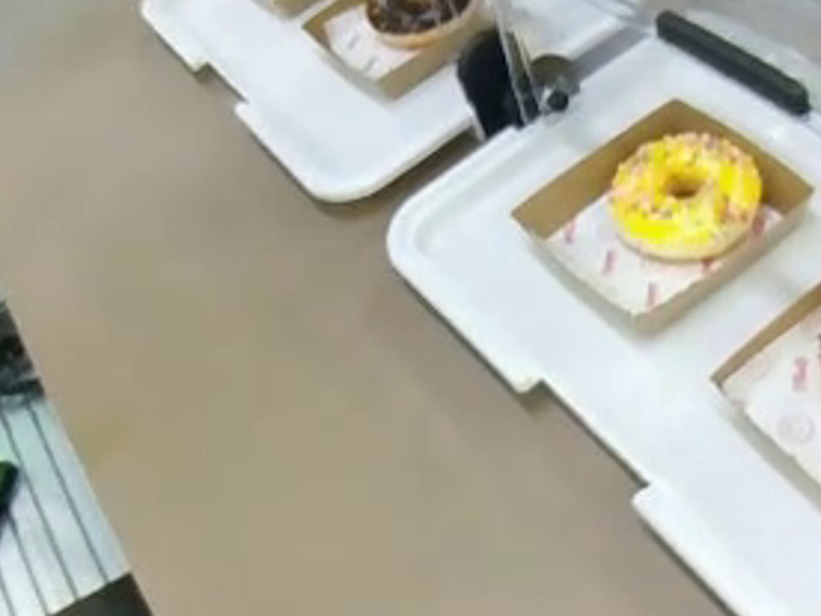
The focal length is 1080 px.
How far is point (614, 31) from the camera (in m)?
0.753
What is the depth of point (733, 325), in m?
0.596
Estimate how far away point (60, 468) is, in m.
0.917
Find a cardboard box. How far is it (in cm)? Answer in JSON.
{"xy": [641, 290], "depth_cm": 62.7}
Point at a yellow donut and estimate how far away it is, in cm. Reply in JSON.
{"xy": [688, 191], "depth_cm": 64.6}
